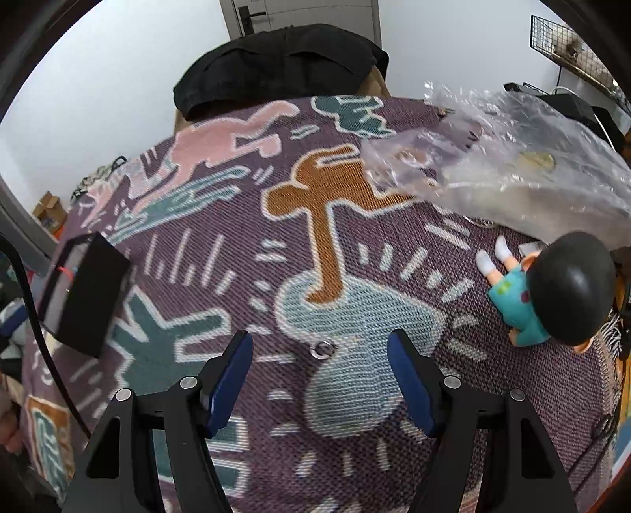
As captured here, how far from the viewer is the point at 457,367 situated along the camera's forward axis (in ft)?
0.413

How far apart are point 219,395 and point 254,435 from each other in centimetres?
7.5

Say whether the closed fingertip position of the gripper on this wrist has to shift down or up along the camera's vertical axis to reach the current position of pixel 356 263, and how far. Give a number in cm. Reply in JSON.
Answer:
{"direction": "up", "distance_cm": 4.3}

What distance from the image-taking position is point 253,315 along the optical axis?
0.164m

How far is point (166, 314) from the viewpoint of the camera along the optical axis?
0.569 feet

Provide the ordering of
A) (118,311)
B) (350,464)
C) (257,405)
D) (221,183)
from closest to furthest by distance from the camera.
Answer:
(350,464), (257,405), (118,311), (221,183)

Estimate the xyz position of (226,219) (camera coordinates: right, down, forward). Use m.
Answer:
(-0.090, -0.051, 0.221)

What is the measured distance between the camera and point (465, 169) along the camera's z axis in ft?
0.438

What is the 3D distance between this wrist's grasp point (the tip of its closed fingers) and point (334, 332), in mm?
23

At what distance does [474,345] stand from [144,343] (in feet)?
0.828

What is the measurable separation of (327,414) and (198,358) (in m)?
0.098

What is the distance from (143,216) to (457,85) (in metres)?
1.073

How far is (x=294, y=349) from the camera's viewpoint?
0.486 feet

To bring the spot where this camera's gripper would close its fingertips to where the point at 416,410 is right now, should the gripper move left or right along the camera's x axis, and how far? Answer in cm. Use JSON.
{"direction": "right", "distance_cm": 3.4}

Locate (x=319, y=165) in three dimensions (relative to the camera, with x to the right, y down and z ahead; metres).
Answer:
(0.001, -0.113, 0.241)

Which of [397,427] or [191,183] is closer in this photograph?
[397,427]

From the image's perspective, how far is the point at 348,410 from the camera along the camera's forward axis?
0.124 metres

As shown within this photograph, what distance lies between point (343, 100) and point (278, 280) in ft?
0.961

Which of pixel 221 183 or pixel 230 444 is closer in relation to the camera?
pixel 230 444

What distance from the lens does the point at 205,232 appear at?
8.49 inches

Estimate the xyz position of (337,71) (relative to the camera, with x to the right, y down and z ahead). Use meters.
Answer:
(0.037, -0.401, 0.362)

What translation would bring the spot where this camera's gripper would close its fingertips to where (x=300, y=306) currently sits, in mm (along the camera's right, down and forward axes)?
(-13, -13, 34)

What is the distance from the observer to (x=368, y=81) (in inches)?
15.02

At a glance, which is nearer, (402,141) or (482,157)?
(482,157)

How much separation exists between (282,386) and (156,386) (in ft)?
0.342

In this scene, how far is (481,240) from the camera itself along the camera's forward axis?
0.557 ft

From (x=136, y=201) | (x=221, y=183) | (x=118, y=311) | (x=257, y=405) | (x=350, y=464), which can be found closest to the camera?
(x=350, y=464)
